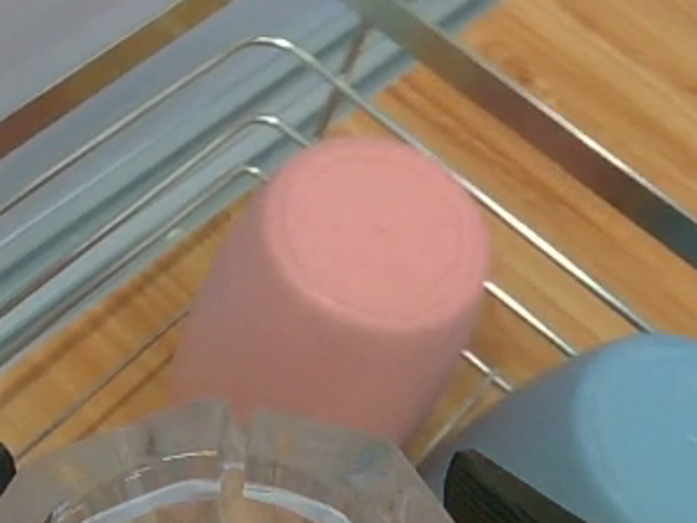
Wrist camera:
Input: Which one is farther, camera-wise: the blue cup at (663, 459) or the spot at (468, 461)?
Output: The blue cup at (663, 459)
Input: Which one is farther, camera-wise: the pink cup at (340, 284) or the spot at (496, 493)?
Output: The pink cup at (340, 284)
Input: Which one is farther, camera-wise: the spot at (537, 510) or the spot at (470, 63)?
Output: The spot at (470, 63)
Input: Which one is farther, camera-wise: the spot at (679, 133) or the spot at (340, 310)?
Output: The spot at (679, 133)
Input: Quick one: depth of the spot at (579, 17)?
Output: ~465mm
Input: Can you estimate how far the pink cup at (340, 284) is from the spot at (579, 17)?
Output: ~315mm
